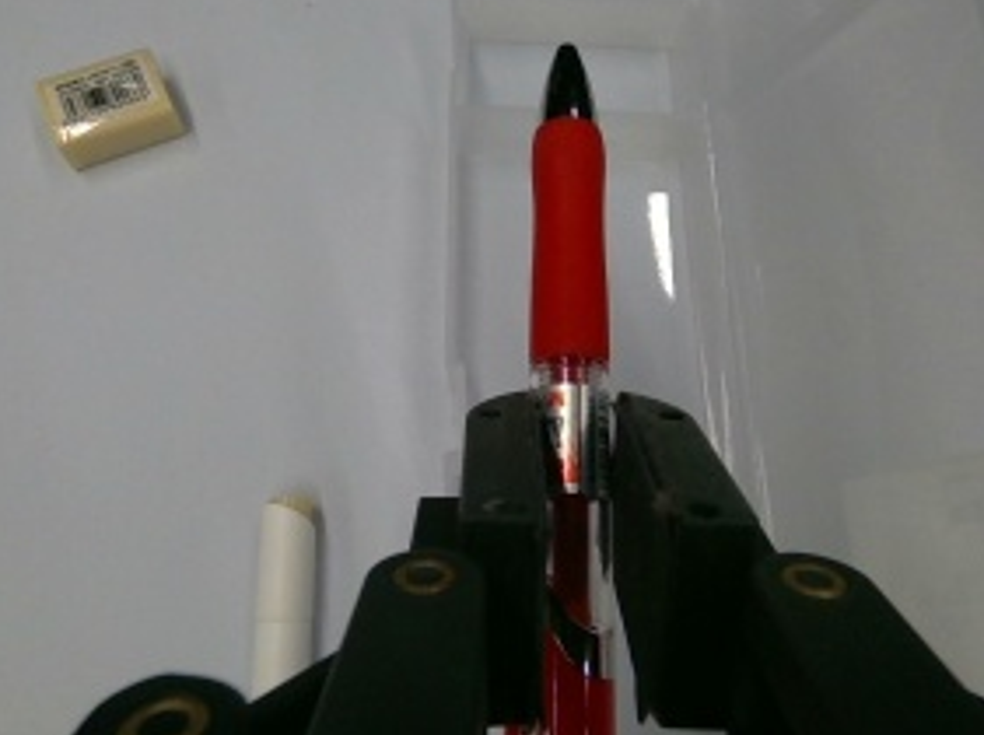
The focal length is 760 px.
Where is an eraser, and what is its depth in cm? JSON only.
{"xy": [113, 103], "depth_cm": 20.6}
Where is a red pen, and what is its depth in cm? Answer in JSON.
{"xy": [569, 243], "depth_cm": 10.9}
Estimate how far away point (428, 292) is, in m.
0.209
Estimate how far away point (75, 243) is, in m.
0.206
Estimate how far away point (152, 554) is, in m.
0.184
